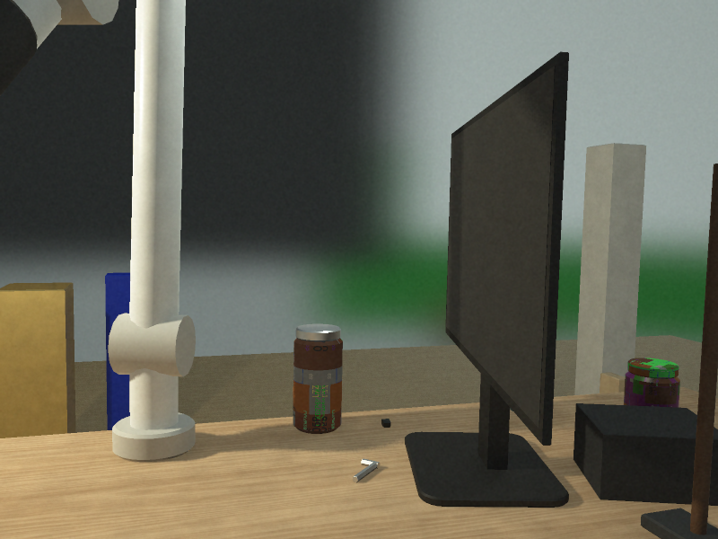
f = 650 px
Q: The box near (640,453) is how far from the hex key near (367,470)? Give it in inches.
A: 12.4in.
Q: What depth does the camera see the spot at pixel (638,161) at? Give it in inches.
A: 95.5in.
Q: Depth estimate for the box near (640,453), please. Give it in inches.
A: 28.5in.
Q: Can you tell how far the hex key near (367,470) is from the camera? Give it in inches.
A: 31.1in.
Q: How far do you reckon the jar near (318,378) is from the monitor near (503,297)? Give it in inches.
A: 13.5in.
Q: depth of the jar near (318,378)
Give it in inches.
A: 36.3in.
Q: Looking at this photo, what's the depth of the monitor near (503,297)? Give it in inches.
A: 26.8in.
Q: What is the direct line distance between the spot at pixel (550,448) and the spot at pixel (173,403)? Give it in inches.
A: 20.3in.
